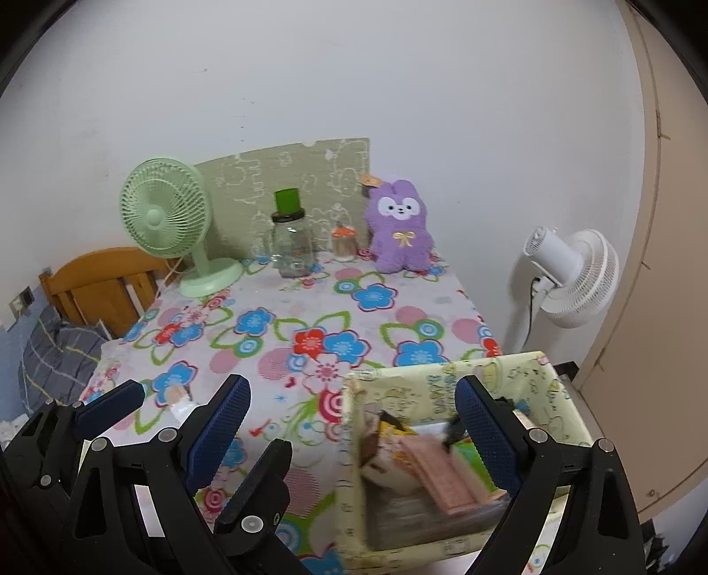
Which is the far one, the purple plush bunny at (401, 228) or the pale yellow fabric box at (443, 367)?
the purple plush bunny

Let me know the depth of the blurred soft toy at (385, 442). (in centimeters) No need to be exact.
roughly 19 cm

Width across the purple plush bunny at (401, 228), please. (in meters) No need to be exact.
roughly 0.12 m

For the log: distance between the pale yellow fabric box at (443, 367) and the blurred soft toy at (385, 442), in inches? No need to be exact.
roughly 3 in

